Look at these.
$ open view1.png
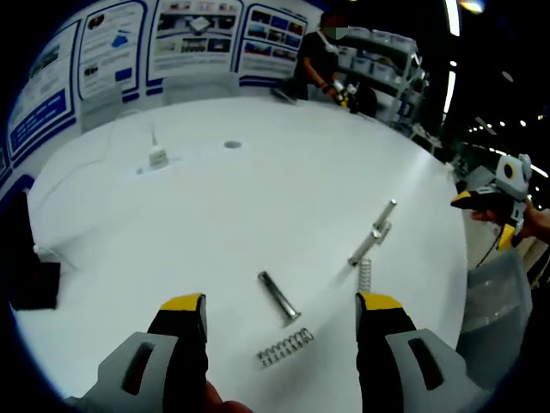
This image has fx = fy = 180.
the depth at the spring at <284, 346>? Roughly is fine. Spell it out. one hundred thirty-three millimetres
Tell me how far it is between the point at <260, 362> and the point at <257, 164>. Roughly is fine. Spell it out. three hundred thirteen millimetres
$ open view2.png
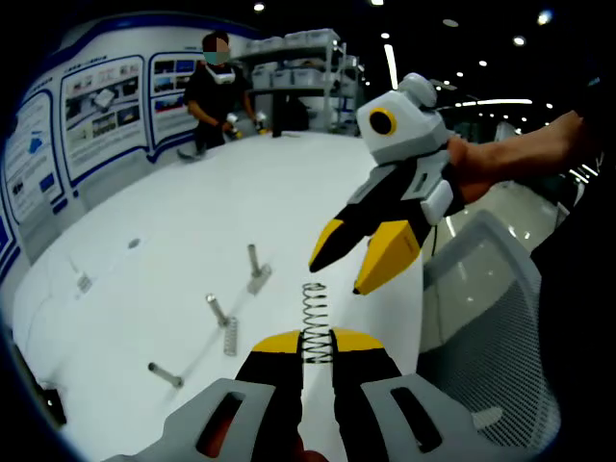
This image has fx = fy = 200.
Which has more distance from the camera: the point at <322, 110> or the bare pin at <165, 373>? the point at <322, 110>
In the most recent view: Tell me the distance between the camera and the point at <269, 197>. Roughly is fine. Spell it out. five hundred thirty-seven millimetres
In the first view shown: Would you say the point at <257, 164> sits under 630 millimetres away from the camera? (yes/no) yes
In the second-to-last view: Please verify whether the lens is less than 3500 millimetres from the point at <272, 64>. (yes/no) yes
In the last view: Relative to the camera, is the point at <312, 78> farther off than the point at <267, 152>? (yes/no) yes
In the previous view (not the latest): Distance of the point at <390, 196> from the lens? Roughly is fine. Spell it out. three hundred sixty-two millimetres
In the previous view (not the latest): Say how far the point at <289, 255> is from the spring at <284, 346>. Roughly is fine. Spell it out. one hundred four millimetres
